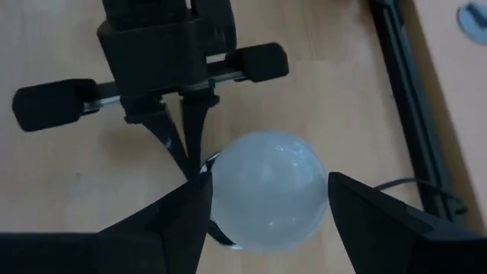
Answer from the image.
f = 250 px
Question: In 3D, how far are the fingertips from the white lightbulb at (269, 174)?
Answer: Close to 0.1 in.

